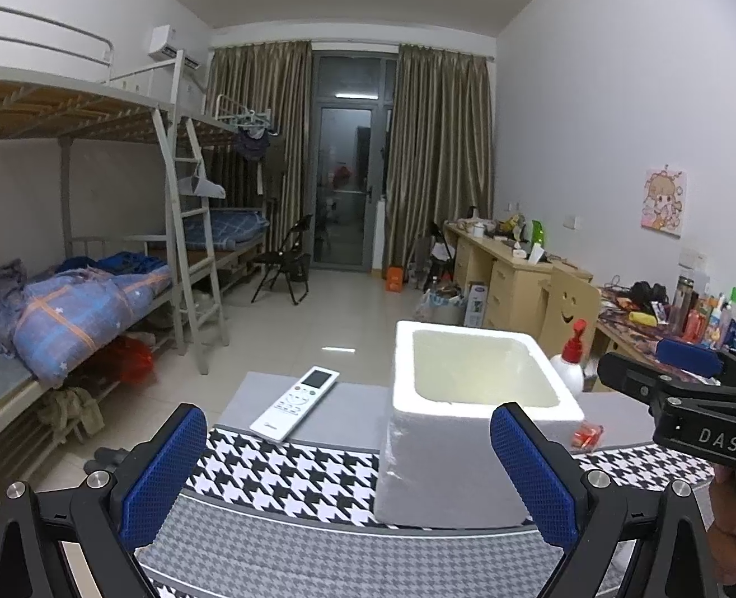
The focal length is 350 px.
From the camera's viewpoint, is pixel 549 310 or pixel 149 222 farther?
pixel 149 222

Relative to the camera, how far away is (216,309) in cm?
199.7

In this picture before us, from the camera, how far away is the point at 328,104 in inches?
138.26

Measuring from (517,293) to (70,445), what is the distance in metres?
2.40

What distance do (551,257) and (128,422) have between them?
274.5cm

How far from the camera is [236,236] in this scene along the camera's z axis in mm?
2954

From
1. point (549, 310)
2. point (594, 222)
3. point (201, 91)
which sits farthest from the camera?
point (201, 91)

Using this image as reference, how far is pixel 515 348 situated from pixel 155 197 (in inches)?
132.26

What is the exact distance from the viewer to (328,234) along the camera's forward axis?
157.70 inches

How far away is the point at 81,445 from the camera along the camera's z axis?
1.03 m

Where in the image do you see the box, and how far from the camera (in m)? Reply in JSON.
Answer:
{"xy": [434, 474], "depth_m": 0.272}

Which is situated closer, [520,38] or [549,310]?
[549,310]

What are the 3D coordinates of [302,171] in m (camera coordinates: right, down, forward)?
(-0.710, -1.414, 3.588)

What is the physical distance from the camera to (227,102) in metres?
3.29

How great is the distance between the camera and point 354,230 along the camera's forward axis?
13.057 ft

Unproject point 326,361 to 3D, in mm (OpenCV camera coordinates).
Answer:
(-257, 383, 2094)

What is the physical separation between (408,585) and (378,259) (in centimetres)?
384.3

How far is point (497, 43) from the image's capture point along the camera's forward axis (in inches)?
118.75

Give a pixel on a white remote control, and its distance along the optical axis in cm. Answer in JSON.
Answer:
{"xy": [295, 403], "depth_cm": 46.8}
